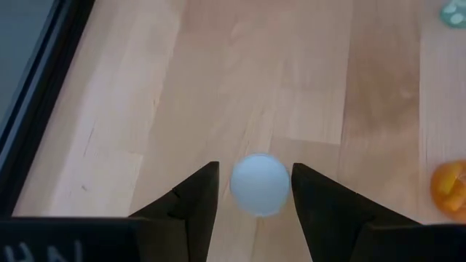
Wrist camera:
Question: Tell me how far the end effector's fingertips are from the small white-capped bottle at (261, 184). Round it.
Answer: 1 centimetre in a straight line.

